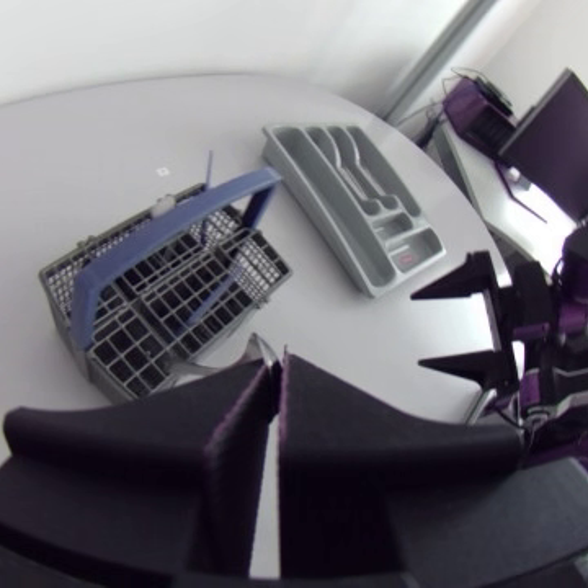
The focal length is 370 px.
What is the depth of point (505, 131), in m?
1.275
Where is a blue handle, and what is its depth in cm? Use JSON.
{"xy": [258, 182], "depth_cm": 31.0}
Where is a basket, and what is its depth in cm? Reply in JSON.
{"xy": [155, 286], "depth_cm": 31.3}
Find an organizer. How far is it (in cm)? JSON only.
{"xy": [345, 185], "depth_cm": 65.2}
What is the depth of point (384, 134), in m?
0.991
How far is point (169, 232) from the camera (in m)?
0.238
